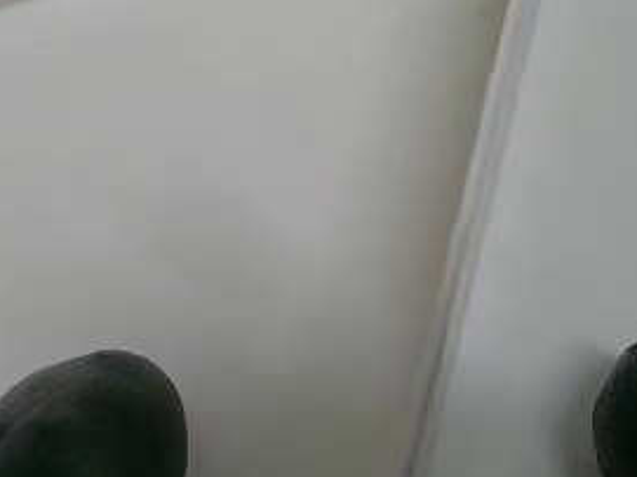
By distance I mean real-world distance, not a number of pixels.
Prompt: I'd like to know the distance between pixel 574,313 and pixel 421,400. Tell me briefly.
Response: approx 2.1 cm

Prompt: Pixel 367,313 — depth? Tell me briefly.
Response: That's 12.0 cm.

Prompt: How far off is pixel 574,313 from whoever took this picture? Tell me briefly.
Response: Estimated at 11.2 cm.

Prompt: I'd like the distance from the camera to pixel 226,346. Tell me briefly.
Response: Estimated at 12.3 cm.

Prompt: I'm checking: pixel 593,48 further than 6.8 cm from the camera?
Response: yes

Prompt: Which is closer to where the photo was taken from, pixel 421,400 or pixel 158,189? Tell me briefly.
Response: That's pixel 421,400.

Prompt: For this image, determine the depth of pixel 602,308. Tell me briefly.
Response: Maybe 11.2 cm.

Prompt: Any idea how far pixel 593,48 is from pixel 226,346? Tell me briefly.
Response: Around 6.8 cm.

